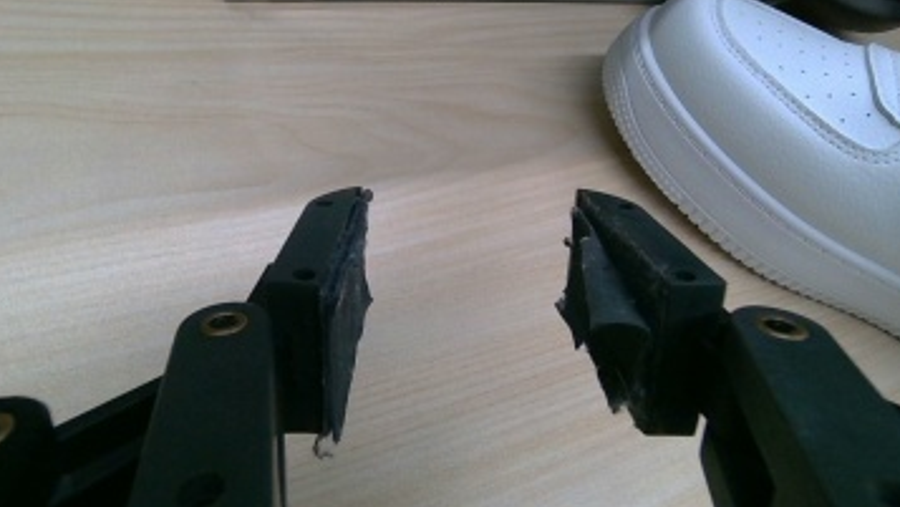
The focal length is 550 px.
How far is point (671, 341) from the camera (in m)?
0.07
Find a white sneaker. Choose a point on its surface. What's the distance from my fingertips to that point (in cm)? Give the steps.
Where the fingertips would meet: pixel (470, 243), depth: about 11.4 cm
White sneaker: pixel (790, 124), depth: about 18.4 cm
Forward = object depth - fingertip depth = 18.4 - 11.4 = 7.0 cm
Right of the fingertips: about 11.5 cm
Down from the fingertips: about -3.5 cm
Straight-line distance = sqrt(forward^2 + right^2 + down^2) = sqrt(7.0^2 + 11.5^2 + (-3.5)^2) = 13.9 cm
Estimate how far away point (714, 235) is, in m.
0.21
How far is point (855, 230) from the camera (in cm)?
18.7
